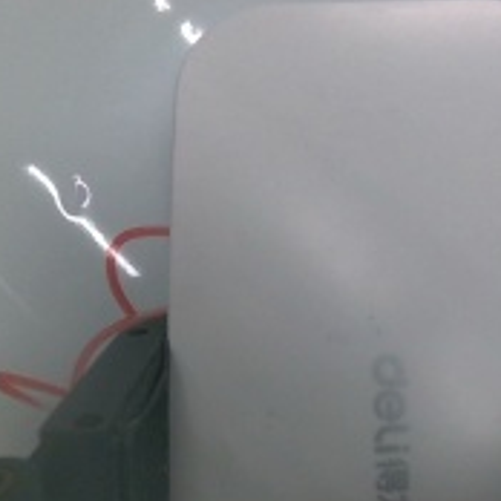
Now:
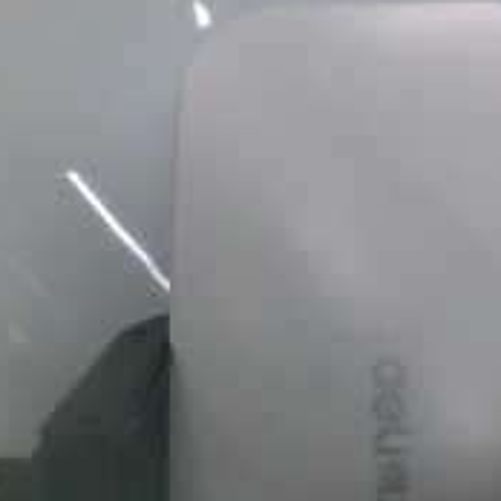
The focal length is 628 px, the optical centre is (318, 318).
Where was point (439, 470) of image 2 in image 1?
moved
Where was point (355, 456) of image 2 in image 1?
moved
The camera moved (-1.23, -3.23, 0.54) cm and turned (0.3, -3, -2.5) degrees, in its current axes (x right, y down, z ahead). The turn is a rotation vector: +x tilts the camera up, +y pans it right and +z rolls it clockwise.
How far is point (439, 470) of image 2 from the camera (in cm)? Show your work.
In image 1: it moved, so can't triangulate
Depth ≈ 8.2 cm
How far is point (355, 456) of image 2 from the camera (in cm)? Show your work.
In image 1: it moved, so can't triangulate
Depth ≈ 8.3 cm
